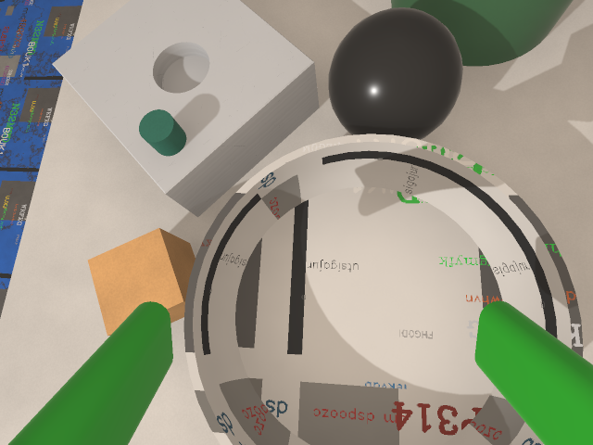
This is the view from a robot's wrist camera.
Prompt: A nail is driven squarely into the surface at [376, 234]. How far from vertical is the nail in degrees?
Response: 0°

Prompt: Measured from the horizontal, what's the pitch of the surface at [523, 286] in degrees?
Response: 76°

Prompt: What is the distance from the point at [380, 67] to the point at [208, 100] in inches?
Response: 3 in

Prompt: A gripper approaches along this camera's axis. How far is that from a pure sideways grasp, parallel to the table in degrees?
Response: 74°

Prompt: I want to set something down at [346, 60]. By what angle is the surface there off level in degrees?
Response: 49°

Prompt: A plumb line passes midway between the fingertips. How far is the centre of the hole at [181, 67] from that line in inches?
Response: 5 in

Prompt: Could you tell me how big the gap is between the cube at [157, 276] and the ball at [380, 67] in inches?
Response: 4 in

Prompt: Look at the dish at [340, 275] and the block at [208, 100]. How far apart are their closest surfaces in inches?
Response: 1 in

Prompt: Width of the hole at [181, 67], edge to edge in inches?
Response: 1 in

